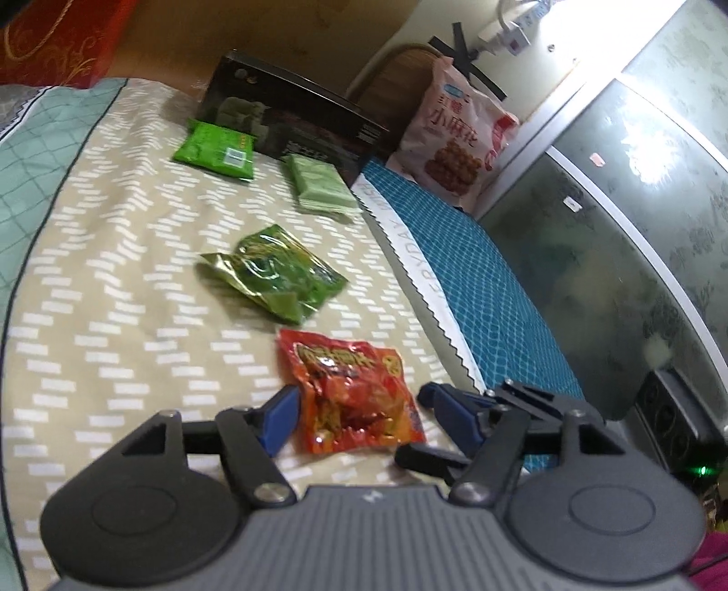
The distance from the camera to pixel <322, 253> is 25.9 cm.
The range from the camera to pixel <324, 125> is 31.7 cm.
In terms of distance to the camera, between pixel <503, 354> and pixel <563, 429> the larger belongs to pixel <503, 354>.
Pixel <563, 429> lies at a distance from pixel <309, 345> of about 13.0 cm.
Of pixel <226, 488> and pixel <523, 108>, the one in front from the camera's view is pixel <226, 488>.
The distance from the camera to pixel <309, 345> is 17.5 cm.
The distance of pixel <324, 125> from pixel <226, 488> is about 34.9 cm.
A straight line from pixel <503, 354> to pixel <523, 108> would be 61.3 cm long.
